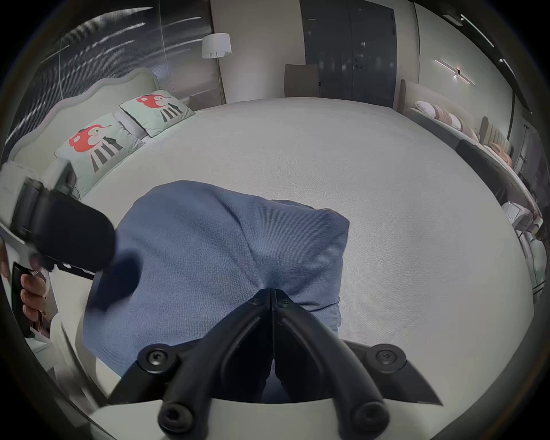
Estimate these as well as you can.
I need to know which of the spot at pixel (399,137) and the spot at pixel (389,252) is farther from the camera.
the spot at pixel (399,137)

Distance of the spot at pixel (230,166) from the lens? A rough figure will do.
about 0.26 m

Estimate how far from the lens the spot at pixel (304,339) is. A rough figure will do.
about 0.06 m

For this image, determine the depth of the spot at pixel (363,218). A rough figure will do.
about 0.16 m

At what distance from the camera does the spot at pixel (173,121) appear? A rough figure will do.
about 0.77 m

